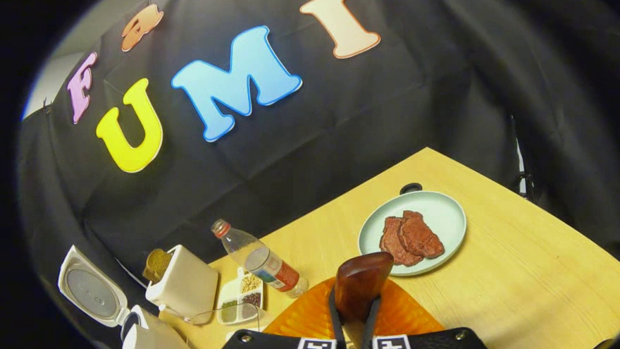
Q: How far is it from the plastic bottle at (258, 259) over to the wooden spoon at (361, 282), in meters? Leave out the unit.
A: 0.301
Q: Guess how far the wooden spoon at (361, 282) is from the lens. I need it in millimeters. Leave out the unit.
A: 90
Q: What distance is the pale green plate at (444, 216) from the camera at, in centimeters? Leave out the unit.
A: 33.3
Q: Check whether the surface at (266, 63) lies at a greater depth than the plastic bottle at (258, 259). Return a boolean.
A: true
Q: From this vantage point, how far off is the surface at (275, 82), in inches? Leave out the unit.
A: 25.0
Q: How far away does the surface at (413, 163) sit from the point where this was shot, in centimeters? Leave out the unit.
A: 56.7
